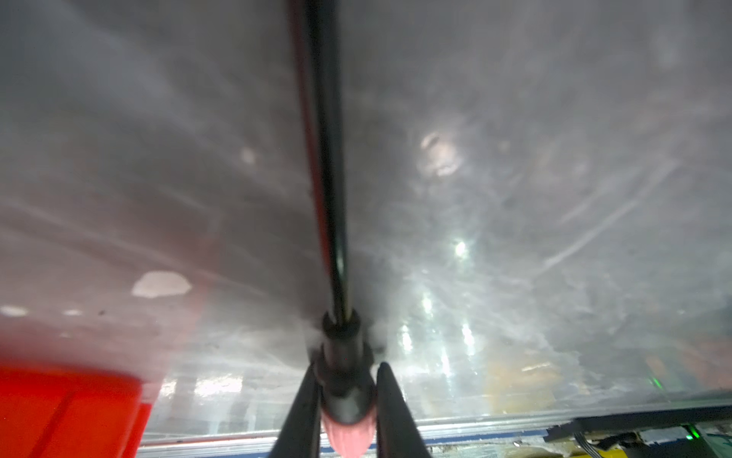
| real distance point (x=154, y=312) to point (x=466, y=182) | 3 inches |
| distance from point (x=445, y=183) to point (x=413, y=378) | 4 inches |
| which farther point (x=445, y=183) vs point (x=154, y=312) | point (x=154, y=312) |
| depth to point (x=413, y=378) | 5 inches |
